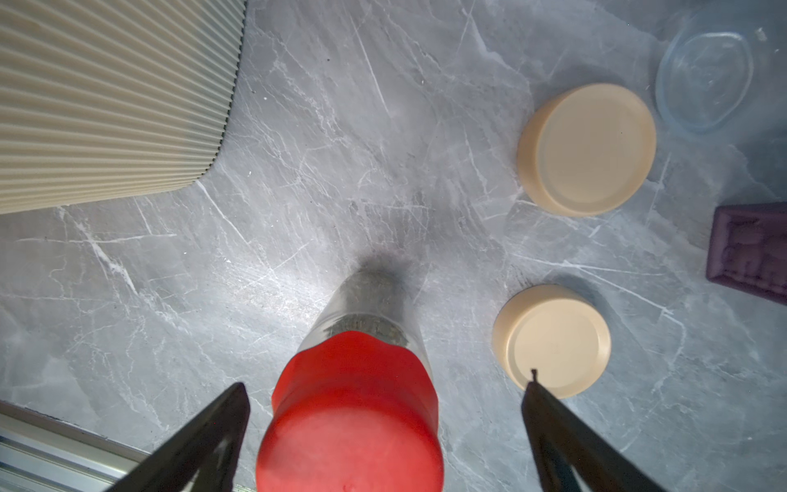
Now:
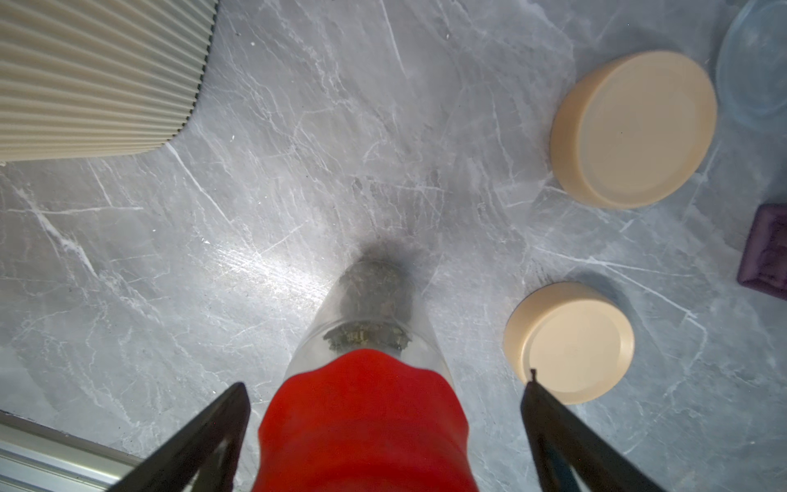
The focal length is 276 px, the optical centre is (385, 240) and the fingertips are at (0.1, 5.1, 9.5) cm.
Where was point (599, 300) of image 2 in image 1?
[575, 299]
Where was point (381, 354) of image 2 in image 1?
[368, 337]
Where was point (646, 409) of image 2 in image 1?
[636, 405]
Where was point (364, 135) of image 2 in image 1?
[357, 166]
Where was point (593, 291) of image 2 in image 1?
[570, 292]
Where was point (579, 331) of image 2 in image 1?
[559, 329]
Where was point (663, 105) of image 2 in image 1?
[608, 126]
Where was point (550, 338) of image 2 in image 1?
[532, 336]
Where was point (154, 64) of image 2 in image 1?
[188, 118]
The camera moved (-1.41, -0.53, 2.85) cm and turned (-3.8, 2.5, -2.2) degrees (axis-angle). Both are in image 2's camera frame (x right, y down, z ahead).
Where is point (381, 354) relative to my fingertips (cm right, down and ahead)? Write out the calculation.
In image 1: (368, 337)
Lens distortion: small
With the camera's turn undone = (368, 337) rotated by (3.8, -2.5, 2.2) degrees = (353, 316)
Disparity in y = 316 - 354 = -38 px
Pixels from centre = 316 - 240 = 76 px
Depth = (focal length · move down - pixels from centre · move ahead) / disparity = (276 · (-0.53) - 76 · 2.85) / (-38) = (-146.28 - 216.6) / (-38) = -362.88 / (-38) = 9.5 cm
Right of the camera ≈ -0.1 cm
Down from the camera ≈ 3.7 cm
From the fingertips = (right, down, depth) - fingertips = (-0.1, 3.7, 9.5) - (0.1, 5.1, 9.5) = (-0.2, -1.4, 0.0) cm
Would the fingertips close on that exact spot? maybe
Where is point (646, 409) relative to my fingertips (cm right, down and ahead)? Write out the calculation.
In image 1: (636, 405)
Lens distortion: small
With the camera's turn undone = (636, 405) rotated by (3.8, -2.5, 2.2) degrees = (601, 384)
Disparity in x = 601 - 646 = -45 px
Pixels from centre = 601 - 385 = 216 px
Depth = (focal length · move right - pixels from centre · move ahead) / disparity = (276 · (-1.41) - 216 · 2.85) / (-45) = (-389.16 - 615.6) / (-45) = -1004.76 / (-45) = 22.3 cm
Right of the camera ≈ 21.2 cm
Down from the camera ≈ 12.9 cm
From the fingertips = (right, down, depth) - fingertips = (21.2, 12.9, 22.3) - (0.1, 5.1, 9.5) = (21.1, 7.8, 12.8) cm
Would the fingertips close on that exact spot? no
